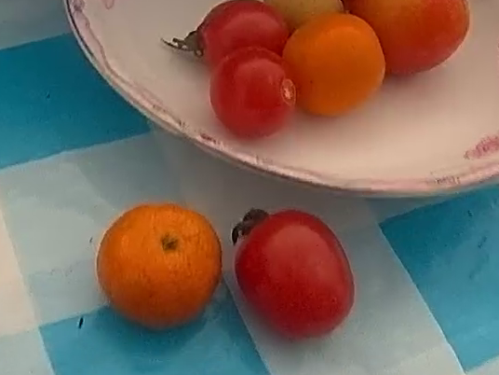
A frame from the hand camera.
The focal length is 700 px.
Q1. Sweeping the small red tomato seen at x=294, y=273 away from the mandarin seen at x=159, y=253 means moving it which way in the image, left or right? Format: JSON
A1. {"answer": "right"}

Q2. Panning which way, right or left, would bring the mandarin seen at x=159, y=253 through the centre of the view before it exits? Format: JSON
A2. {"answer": "left"}

